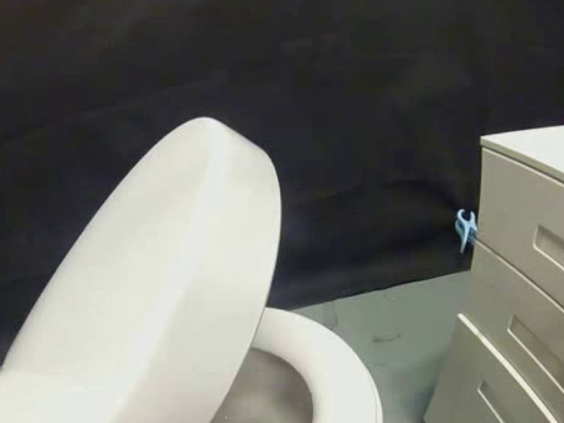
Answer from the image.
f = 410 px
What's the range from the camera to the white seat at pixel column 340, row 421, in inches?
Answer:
13.4 in or so.
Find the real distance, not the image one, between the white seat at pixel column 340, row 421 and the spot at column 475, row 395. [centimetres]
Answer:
Approximately 32.5 cm.
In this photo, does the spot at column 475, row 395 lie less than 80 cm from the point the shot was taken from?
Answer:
yes
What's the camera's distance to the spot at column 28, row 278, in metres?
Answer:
Around 0.987 m.
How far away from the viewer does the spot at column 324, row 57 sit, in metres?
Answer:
Maybe 0.959 m.
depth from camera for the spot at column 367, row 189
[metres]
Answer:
1.182 m.
